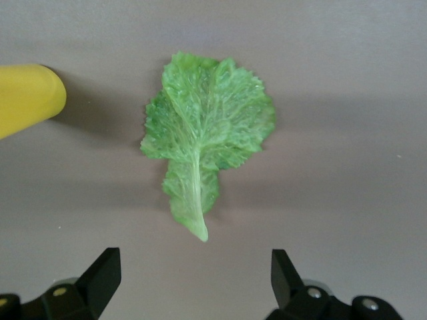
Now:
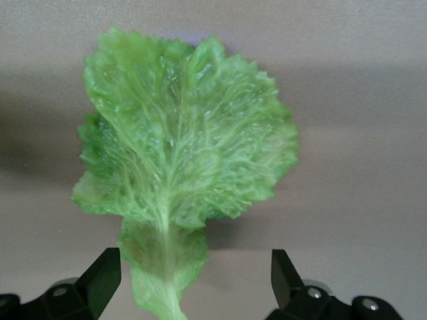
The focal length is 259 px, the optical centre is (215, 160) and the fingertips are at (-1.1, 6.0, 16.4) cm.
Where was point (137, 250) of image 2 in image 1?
[177, 183]
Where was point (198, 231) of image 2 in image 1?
[213, 175]
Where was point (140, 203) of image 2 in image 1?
[183, 151]
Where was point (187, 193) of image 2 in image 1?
[211, 145]
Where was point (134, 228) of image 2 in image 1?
[177, 168]
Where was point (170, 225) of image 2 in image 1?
[199, 167]
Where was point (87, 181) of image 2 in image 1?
[147, 140]
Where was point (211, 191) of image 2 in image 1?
[224, 147]
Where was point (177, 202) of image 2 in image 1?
[202, 153]
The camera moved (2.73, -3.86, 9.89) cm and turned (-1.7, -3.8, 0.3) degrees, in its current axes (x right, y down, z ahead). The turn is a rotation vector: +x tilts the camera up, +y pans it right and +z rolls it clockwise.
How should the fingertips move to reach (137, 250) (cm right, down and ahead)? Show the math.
Same point in image 1: (177, 183)
Lens distortion: small
With the camera's turn undone = (177, 183) rotated by (1.7, 3.8, -0.3) degrees = (195, 175)
Shift in y = 175 − 250 = -75 px
Pixels from centre = 175 − 160 = 15 px
Depth = (focal length × move down − pixels from centre × move ahead) ÷ shift = (259 × (-3.86) − 15 × 9.89) ÷ (-75) = (-999.74 − 148.35) ÷ (-75) = -1148.09 ÷ (-75) = 15.3 cm
Right of the camera = (x − centre x) × depth ÷ focal length = (137 − 215) × 15.3 ÷ 259 = -4.6 cm
Down from the camera = (y − centre y) × depth ÷ focal length = (250 − 160) × 15.3 ÷ 259 = 5.3 cm
Offset = (right, down, depth) − fingertips = (-4.6, 5.3, 15.3) − (-1.1, 6.0, 16.4) = (-3.5, -0.7, -1.1) cm
Between the fingers? maybe
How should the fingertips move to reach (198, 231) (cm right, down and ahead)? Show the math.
Same point in image 1: (213, 175)
Lens distortion: small
With the camera's turn undone = (213, 175) rotated by (1.7, 3.8, -0.3) degrees = (230, 167)
Shift in y = 167 − 231 = -64 px
Pixels from centre = 167 − 160 = 7 px
Depth = (focal length × move down − pixels from centre × move ahead) ÷ shift = (259 × (-3.86) − 7 × 9.89) ÷ (-64) = (-999.74 − 69.23) ÷ (-64) = -1068.97 ÷ (-64) = 16.7 cm
Right of the camera = (x − centre x) × depth ÷ focal length = (198 − 215) × 16.7 ÷ 259 = -1.1 cm
Down from the camera = (y − centre y) × depth ÷ focal length = (231 − 160) × 16.7 ÷ 259 = 4.6 cm
Offset = (right, down, depth) − fingertips = (-1.1, 4.6, 16.7) − (-1.1, 6.0, 16.4) = (0.0, -1.4, 0.3) cm
Between the fingers? maybe
